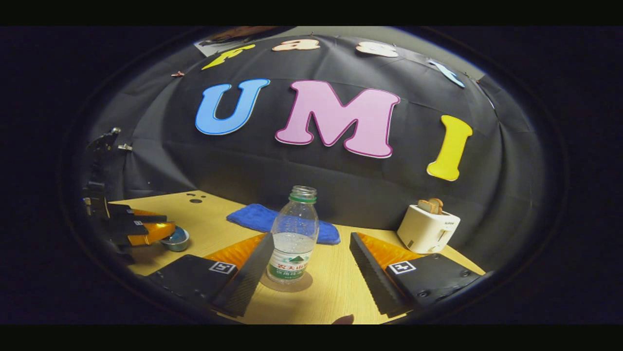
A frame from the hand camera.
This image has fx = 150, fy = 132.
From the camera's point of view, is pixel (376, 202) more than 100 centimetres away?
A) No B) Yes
A

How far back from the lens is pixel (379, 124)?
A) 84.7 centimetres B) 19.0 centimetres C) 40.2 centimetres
C

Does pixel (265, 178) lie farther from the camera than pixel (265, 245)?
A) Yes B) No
A

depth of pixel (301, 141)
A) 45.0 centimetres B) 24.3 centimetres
A

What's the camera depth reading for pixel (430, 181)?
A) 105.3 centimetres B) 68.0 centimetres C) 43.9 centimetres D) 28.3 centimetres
C

